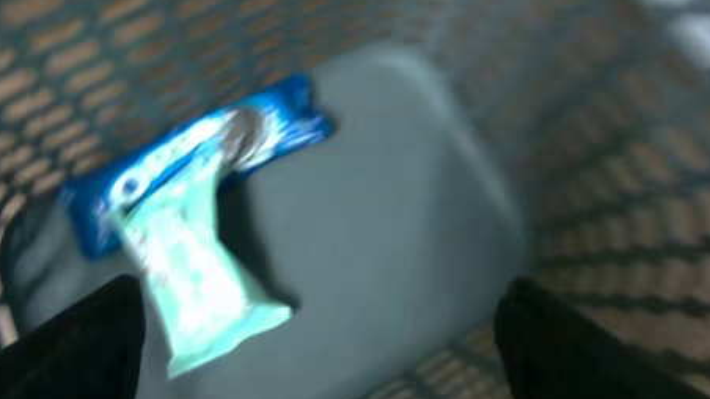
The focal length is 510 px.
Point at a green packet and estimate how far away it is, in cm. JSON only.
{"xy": [215, 307], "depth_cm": 33.9}
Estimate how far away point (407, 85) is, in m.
0.437
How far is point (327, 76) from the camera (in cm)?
43.0
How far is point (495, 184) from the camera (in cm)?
40.9
